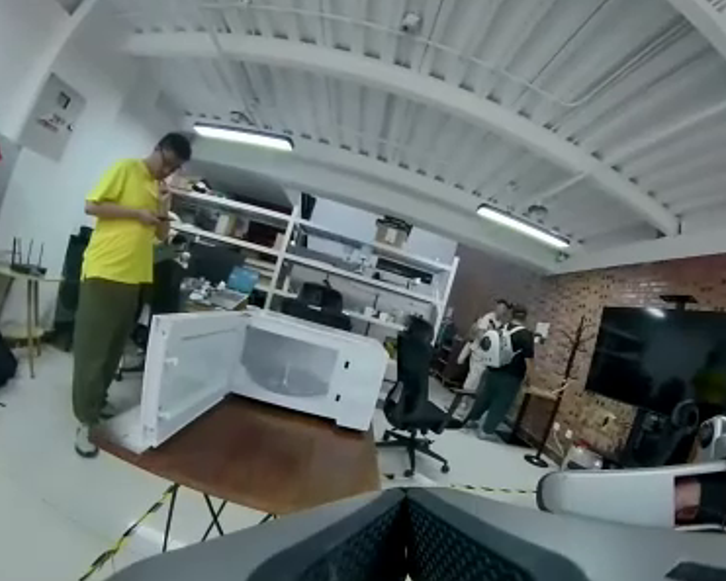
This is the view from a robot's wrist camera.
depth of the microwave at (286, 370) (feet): 2.9
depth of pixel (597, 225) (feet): 9.9
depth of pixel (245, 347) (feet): 2.8
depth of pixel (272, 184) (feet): 14.2
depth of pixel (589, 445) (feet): 6.3
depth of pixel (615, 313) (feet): 5.9
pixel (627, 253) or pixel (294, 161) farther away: pixel (294, 161)
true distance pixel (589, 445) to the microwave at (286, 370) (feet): 8.9
